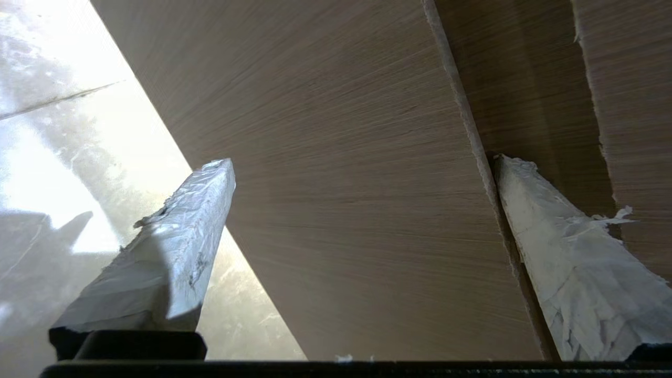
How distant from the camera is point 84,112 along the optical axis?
42.3cm

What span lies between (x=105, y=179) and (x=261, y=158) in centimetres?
34.2

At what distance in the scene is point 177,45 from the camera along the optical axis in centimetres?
20.4

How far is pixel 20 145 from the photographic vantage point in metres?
0.38

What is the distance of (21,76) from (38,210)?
0.15 m

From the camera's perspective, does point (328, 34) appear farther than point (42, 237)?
No

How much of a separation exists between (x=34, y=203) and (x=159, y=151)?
15.0cm

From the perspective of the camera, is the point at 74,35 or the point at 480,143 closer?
the point at 480,143

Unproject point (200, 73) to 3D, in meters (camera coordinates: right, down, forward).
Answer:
(-0.083, -0.070, 0.203)

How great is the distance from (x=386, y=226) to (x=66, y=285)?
43.6 centimetres

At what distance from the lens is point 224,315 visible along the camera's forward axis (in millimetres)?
521

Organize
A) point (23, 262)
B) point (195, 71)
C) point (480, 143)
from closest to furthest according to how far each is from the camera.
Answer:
point (480, 143), point (195, 71), point (23, 262)

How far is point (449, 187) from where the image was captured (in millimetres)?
125

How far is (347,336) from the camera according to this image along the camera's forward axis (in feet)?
0.83

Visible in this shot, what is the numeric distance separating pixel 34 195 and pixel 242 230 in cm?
28.9

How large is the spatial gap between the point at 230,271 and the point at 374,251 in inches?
16.31

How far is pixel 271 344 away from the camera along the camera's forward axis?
22.46 inches

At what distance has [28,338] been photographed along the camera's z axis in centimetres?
37.9

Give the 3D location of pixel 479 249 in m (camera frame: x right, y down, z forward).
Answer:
(0.054, 0.023, 0.130)

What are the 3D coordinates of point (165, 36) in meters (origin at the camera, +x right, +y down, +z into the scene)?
(-0.107, -0.095, 0.209)

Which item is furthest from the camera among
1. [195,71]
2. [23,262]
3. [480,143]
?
[23,262]

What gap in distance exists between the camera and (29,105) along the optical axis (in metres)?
0.39

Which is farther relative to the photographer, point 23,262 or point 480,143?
point 23,262
